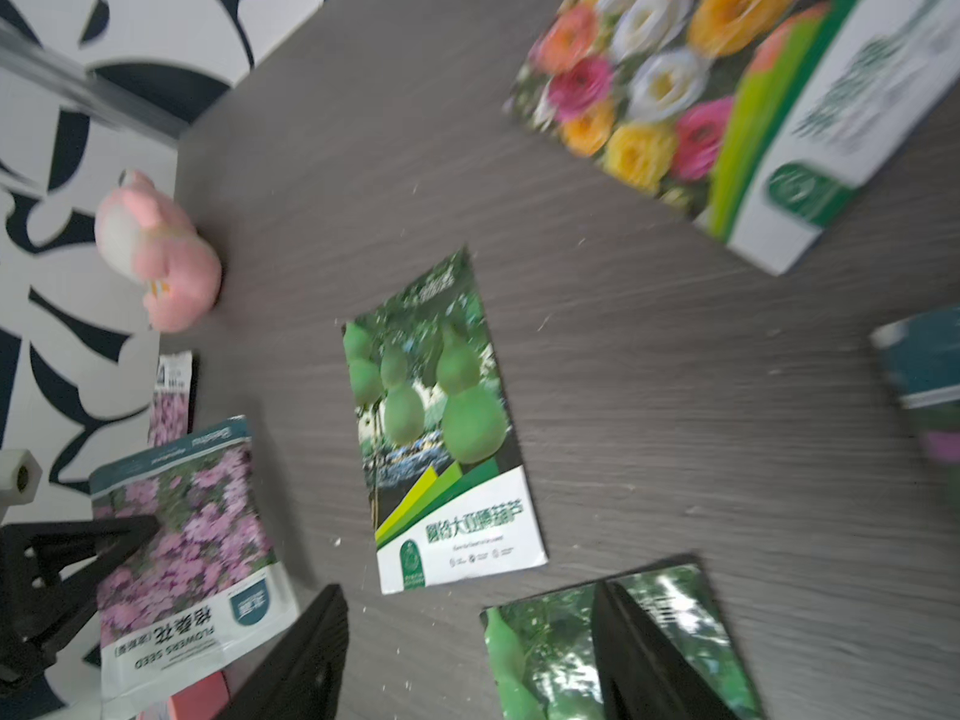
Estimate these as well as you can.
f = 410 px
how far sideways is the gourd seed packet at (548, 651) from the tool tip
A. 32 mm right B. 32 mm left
A
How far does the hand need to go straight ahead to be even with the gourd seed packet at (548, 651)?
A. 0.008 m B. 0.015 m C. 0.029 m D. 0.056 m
D
